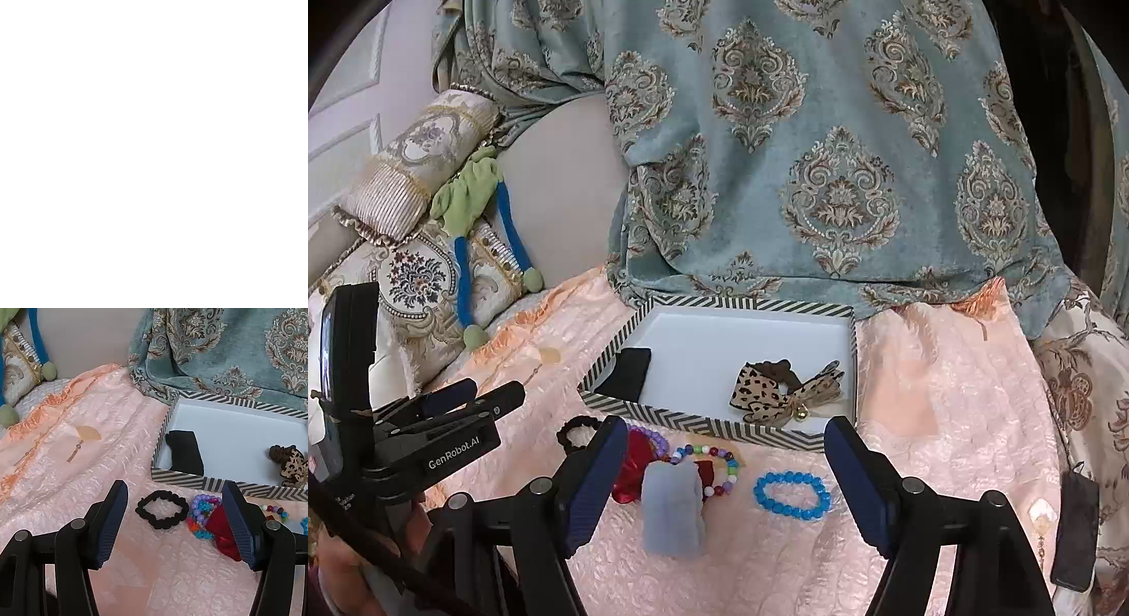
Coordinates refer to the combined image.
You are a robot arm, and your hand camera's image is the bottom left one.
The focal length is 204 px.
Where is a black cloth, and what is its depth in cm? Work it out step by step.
Position in the image: (187, 452)
Edges: (171, 455), (199, 451)
Size in pixels = √((199 - 171)² + (455 - 451)²) = 28 px
True size ≈ 4.7 cm
Distance from the camera = focal length × true size / size in pixels = 204 × 4.7 / 28 = 34.2 cm
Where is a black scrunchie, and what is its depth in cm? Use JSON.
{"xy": [162, 509], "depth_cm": 27.4}
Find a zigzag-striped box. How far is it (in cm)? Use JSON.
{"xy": [246, 485], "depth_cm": 27.0}
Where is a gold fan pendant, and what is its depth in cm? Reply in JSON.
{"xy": [84, 436], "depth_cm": 39.4}
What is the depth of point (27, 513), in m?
0.217
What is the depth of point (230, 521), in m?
0.096
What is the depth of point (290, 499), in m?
0.279
